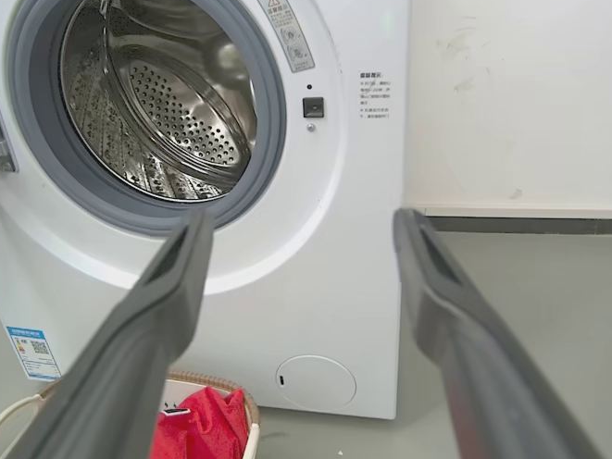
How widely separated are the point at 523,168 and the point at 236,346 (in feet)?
2.610

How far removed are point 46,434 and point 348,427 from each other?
70.5 cm

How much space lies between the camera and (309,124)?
0.489 metres

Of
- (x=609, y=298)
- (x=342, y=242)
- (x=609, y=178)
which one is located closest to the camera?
(x=342, y=242)

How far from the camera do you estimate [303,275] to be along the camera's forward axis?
56.9 cm

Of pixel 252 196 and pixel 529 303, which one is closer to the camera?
pixel 252 196

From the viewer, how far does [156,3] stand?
79.3 cm

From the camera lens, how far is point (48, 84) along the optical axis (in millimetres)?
560

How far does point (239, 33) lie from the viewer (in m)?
0.452

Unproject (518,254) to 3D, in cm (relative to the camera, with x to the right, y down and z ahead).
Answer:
(48.5, 5.8, 106.5)

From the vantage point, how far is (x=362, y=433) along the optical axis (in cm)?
69.7

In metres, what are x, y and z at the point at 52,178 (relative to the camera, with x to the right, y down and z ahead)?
(-0.333, -0.067, 0.584)

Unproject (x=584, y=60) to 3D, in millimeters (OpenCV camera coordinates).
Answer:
(580, -352, 933)

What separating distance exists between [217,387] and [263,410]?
172 mm

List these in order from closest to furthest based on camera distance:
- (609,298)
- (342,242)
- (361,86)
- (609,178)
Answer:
(361,86) → (342,242) → (609,298) → (609,178)

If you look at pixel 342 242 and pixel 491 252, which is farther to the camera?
pixel 491 252

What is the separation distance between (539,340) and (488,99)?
0.515 metres

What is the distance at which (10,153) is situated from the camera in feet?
1.882

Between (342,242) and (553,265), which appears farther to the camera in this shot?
(553,265)

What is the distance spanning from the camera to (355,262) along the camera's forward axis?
54.8 cm

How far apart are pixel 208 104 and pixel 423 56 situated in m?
0.479

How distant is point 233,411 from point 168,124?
58.5cm

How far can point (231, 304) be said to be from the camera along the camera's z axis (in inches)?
24.15
